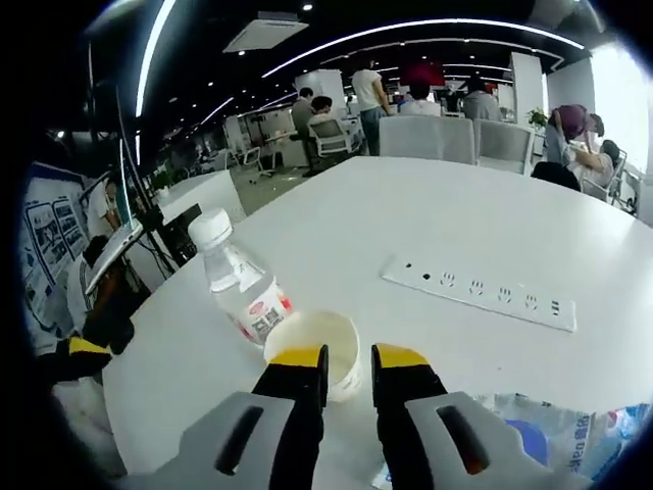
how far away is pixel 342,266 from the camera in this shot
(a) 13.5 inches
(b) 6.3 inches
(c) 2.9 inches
a
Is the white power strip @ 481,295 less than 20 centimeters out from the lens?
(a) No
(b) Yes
a
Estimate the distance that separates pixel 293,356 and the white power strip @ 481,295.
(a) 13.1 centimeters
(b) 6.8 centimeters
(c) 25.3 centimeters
c
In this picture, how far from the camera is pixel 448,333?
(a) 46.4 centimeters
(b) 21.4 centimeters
b
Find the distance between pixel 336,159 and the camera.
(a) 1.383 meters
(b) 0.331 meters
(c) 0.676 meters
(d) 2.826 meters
d
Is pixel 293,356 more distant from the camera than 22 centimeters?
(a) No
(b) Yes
a
